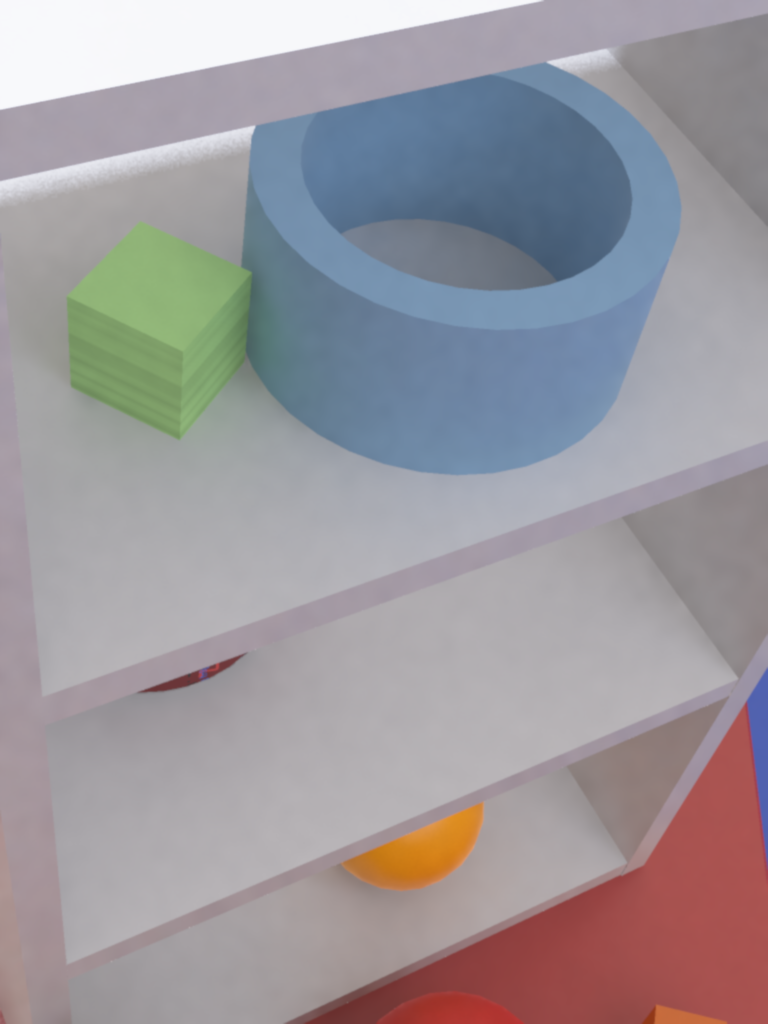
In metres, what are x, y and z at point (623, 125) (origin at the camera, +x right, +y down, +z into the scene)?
(0.057, -0.092, 0.361)

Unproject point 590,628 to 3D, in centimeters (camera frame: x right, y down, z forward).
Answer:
(6.9, 3.9, 50.5)

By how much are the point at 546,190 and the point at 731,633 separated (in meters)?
0.181

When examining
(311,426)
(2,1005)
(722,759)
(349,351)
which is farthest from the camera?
(722,759)

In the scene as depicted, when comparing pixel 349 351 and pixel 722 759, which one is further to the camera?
pixel 722 759

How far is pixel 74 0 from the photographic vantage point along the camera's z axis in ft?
0.673

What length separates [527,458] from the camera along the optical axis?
0.352m

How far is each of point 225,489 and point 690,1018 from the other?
32.9 centimetres

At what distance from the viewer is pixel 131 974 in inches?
21.99

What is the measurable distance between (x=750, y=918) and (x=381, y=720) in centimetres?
23.1

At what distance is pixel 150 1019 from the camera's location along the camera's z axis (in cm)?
54.9

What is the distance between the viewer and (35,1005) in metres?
0.424

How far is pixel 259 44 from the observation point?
0.672 ft

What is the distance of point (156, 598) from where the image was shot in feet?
1.046

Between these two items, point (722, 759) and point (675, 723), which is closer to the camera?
point (675, 723)

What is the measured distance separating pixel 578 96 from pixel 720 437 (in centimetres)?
8.9

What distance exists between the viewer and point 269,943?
57.2 centimetres

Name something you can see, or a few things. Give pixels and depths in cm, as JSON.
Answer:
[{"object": "block", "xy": [158, 329], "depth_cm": 32.6}]
